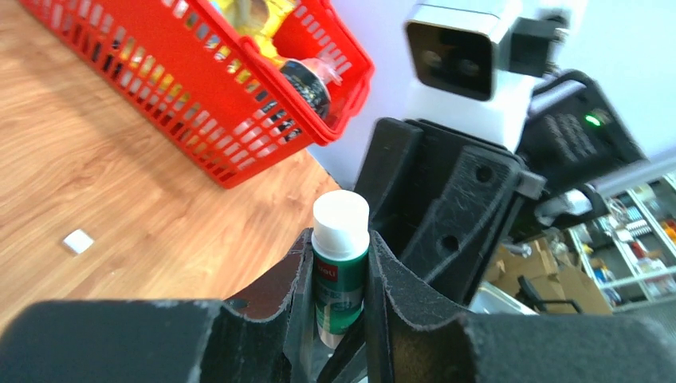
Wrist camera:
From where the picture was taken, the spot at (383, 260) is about 107 millimetres away.
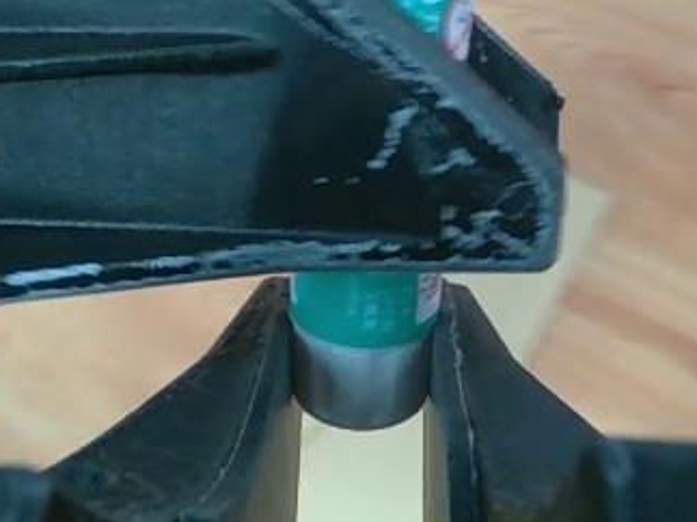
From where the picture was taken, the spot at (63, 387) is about 512 millimetres away.
